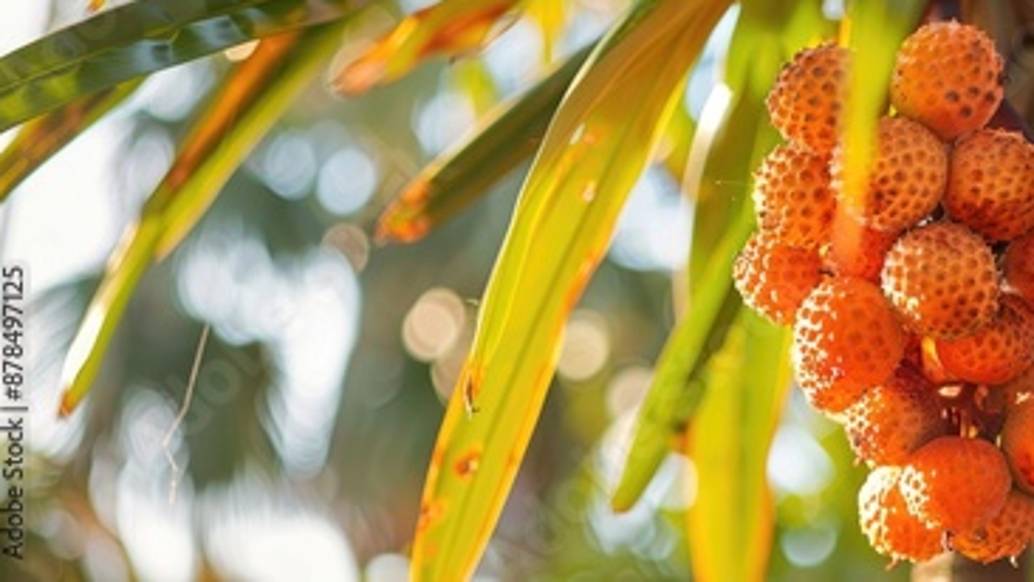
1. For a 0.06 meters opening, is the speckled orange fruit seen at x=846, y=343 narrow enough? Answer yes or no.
Yes.
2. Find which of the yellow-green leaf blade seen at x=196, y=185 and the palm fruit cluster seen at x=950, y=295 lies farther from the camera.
The yellow-green leaf blade.
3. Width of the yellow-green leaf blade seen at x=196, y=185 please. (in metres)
0.015 meters.
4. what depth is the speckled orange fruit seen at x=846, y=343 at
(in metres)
0.664 meters.
